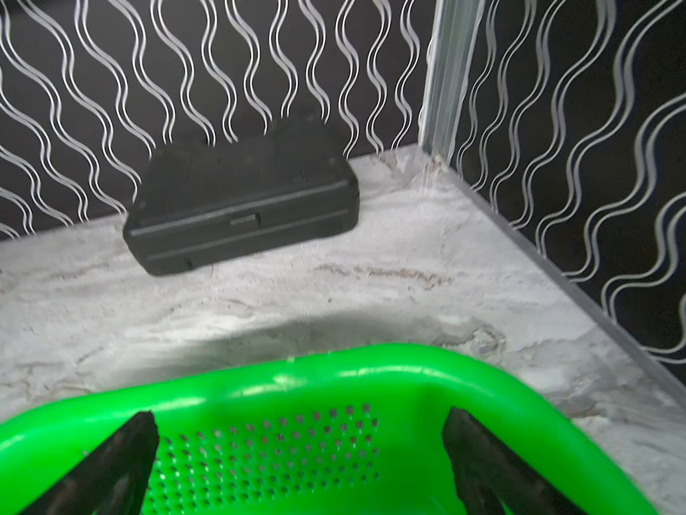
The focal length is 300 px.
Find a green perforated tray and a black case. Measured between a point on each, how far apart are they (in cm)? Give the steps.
Green perforated tray: pixel (305, 371), depth ≈ 12.1 cm
Black case: pixel (242, 202), depth ≈ 28.2 cm
Difference across the image ≈ 11.1 cm
Depth difference = 28.2 − 12.1 = 16.1 cm
Total distance = √(difference across the image² + depth difference²) = √(11.1² + 16.1²) = 19.6 cm
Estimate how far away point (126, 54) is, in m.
0.374
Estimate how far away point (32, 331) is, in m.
0.291
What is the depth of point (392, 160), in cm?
42.7
